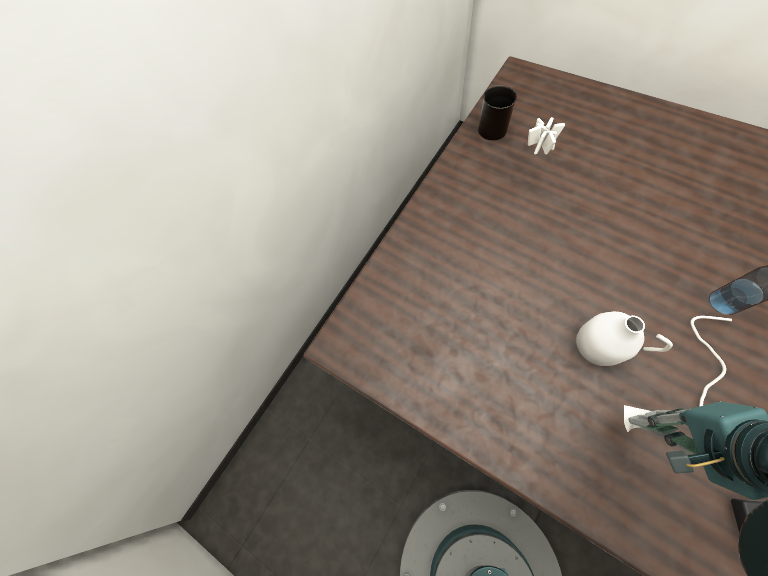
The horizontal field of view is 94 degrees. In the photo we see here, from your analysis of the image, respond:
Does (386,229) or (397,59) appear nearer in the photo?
(397,59)

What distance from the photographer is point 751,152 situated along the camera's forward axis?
3.358ft

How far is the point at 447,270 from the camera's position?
0.967 meters

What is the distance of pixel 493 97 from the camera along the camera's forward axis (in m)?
1.087

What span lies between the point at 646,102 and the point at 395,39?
2.689 feet

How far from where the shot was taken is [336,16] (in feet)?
2.940

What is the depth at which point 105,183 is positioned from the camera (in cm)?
61.5

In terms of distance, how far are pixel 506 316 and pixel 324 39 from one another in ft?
2.716

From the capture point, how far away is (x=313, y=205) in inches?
46.94

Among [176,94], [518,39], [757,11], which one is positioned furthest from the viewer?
[518,39]

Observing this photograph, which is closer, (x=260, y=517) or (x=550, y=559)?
(x=550, y=559)

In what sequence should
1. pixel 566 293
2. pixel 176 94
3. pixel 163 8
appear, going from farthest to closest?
pixel 566 293 → pixel 176 94 → pixel 163 8

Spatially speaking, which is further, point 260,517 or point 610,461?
point 260,517

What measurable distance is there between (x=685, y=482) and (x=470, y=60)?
1828mm

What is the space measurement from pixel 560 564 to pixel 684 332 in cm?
98.6

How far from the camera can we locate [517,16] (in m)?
1.485

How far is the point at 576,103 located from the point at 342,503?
1.666 metres

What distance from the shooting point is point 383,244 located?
3.339 ft

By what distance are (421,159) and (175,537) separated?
76.58 inches

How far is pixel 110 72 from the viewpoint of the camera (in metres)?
0.550

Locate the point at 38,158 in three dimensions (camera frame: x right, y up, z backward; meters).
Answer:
(-0.502, 0.188, -0.523)

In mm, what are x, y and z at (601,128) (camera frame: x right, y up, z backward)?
(670, 492, -1108)

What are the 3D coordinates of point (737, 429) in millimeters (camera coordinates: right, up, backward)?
(476, -190, -484)
